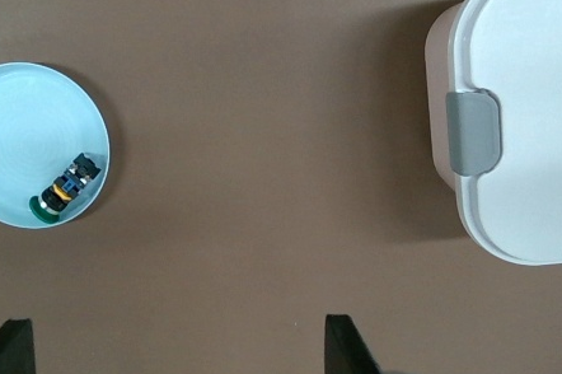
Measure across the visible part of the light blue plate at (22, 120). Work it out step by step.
Real size ~ 18.1 cm
Opposite edges: (26, 64), (26, 227)
Apparent size = 227 - 64 = 163 px
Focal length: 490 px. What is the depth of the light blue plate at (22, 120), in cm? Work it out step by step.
Distance from the camera = focal length * real size / apparent size = 490 * 18.1 / 163 = 54.4 cm
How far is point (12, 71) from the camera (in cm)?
52.6
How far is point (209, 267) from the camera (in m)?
0.57
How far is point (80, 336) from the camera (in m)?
0.60
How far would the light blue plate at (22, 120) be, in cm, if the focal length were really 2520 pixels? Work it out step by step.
Distance from the camera = focal length * real size / apparent size = 2520 * 18.1 / 163 = 279.8 cm
